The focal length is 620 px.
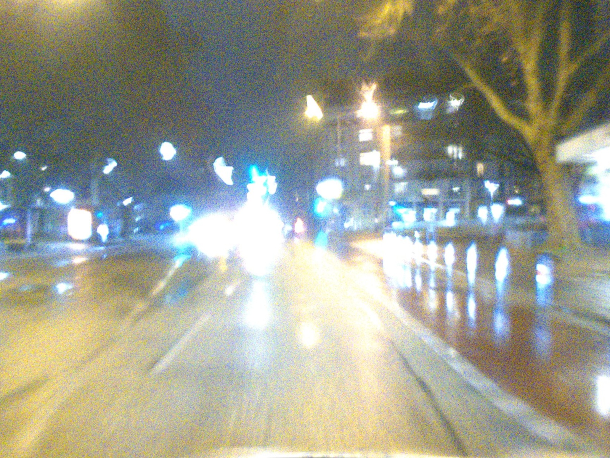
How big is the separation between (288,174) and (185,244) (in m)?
15.8

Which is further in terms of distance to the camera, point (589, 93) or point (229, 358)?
point (589, 93)

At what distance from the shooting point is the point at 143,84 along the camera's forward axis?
1479 inches

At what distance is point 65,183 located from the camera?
59204 millimetres

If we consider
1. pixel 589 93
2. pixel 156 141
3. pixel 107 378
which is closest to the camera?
pixel 107 378

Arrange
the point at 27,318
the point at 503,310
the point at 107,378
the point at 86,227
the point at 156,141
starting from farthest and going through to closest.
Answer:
the point at 156,141
the point at 86,227
the point at 503,310
the point at 27,318
the point at 107,378

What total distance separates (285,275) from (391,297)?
4538 mm

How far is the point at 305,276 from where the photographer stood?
586 inches

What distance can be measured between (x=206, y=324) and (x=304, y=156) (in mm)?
49801

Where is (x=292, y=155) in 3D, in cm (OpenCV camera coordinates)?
(-117, -656, 5756)

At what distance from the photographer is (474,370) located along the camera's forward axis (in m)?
5.99

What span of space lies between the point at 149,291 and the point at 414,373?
7.56 m

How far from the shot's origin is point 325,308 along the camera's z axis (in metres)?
9.86

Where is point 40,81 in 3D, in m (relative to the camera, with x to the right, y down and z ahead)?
(-16.73, -8.84, 39.12)

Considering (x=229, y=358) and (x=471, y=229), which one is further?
(x=471, y=229)

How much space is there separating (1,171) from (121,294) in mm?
30221

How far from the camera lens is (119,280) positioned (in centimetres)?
1418

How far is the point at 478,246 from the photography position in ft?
48.6

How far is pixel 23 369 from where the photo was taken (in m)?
6.01

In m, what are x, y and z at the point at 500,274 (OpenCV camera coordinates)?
(4.07, 0.90, 12.77)

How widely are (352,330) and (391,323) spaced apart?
0.75 m

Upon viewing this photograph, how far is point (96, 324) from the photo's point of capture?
324 inches

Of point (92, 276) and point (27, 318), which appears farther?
point (92, 276)
